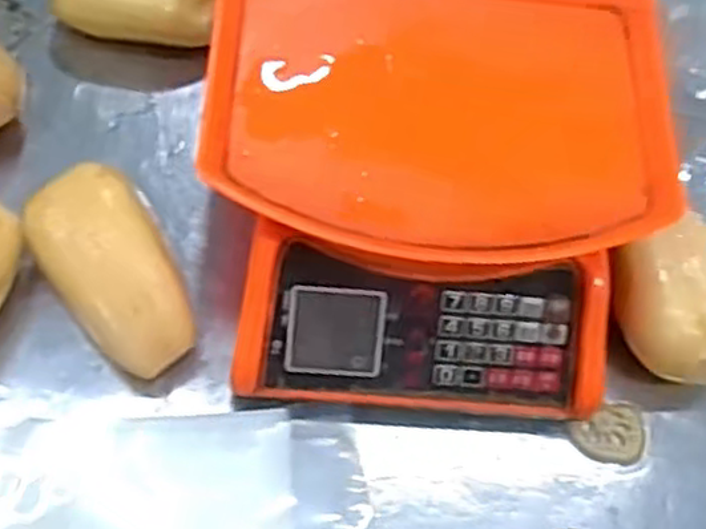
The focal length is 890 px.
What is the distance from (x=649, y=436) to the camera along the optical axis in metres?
0.592

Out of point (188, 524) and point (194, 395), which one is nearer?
point (188, 524)

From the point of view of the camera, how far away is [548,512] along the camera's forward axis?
0.567 meters

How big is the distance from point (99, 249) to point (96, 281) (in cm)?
2.0

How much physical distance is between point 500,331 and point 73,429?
0.270m

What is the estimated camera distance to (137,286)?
54.0 centimetres

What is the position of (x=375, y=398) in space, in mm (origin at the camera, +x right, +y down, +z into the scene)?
(14, 85, 564)

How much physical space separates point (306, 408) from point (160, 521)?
0.375 feet

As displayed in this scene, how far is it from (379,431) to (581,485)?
137 millimetres

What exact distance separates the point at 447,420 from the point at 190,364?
176 mm

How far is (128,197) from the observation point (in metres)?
0.578

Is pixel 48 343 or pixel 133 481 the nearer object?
pixel 133 481

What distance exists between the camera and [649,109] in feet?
1.855

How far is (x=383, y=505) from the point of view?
0.553 metres

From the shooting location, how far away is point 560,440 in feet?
1.947

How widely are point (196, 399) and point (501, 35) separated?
0.313m

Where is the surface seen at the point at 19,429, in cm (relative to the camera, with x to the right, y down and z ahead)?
(-20.8, 10.3, 54.6)

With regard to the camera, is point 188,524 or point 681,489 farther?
point 681,489

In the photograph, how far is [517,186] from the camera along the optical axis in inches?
21.63

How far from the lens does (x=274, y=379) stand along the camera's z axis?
1.809 feet

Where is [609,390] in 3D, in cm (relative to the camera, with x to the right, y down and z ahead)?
(17.7, 8.7, 61.7)
